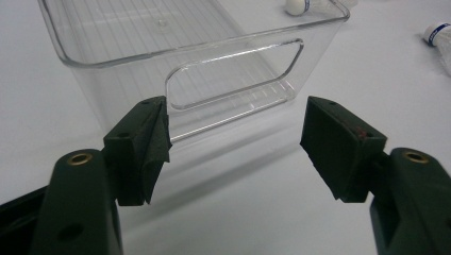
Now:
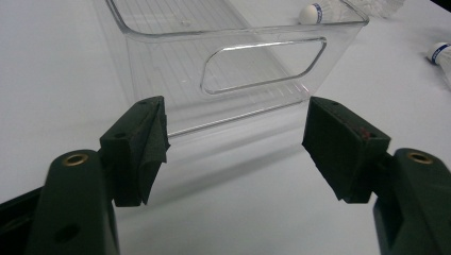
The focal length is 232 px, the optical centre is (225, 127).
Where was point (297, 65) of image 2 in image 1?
[282, 59]
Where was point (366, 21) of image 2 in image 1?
[346, 17]
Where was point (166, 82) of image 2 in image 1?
[128, 104]
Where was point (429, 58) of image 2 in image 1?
[426, 40]
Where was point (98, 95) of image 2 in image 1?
[70, 111]
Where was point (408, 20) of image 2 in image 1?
out of view
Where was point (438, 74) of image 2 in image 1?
[435, 57]
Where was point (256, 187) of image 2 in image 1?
[237, 199]
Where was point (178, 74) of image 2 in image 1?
[140, 95]
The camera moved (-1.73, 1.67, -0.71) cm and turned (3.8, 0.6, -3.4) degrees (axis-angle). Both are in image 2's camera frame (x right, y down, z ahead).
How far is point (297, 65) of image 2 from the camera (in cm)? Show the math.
Same point in image 1: (282, 59)
Lens distortion: small
Corrected for the turn = (282, 59) rotated by (-3.8, -0.6, 3.4) degrees = (282, 79)
Parallax in x = 282 - 297 = -15 px
Pixels from centre = 282 - 225 = 57 px
Depth = (focal length × move right - pixels from centre × move ahead) / parallax = (232 × (-1.73) - 57 × (-0.71)) / (-15) = (-401.36 - (-40.47)) / (-15) = -360.89 / (-15) = 24.1 cm
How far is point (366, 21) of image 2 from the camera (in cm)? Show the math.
Same point in image 1: (346, 17)
Lens distortion: small
Corrected for the turn = (346, 17) rotated by (-3.8, -0.6, 3.4) degrees = (345, 43)
Parallax in y = 43 - 21 = 22 px
Pixels from centre = 43 - 127 = -84 px
Depth = (focal length × move down - pixels from centre × move ahead) / parallax = (232 × 1.67 - (-84) × (-0.71)) / 22 = (387.44 - 59.64) / 22 = 327.8 / 22 = 14.9 cm
